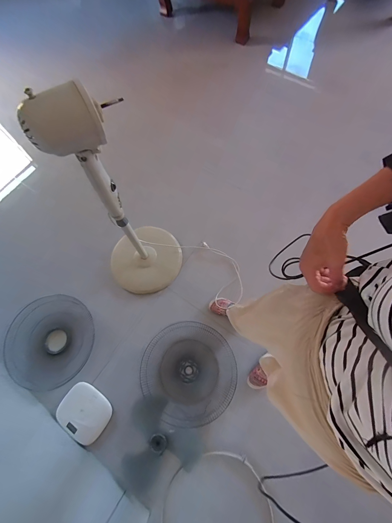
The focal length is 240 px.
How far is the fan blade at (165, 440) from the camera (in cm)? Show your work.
Edge pixels: (143, 396), (143, 495)
Physical size ≈ 42.0 cm
Size in the image = 495 - 396 = 99 px
Depth = focal length * physical size / size in the image = 240 * 42.0 / 99 = 101.8 cm
